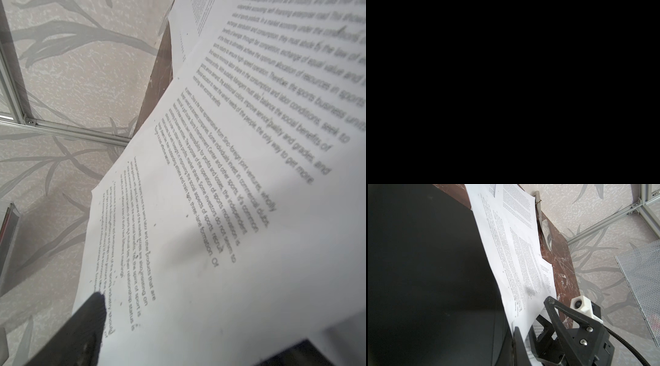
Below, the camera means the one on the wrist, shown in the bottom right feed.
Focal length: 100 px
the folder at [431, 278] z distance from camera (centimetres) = 14
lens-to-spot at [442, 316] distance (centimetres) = 14
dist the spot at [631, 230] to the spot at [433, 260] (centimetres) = 87
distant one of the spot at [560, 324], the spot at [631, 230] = spot at [631, 230]
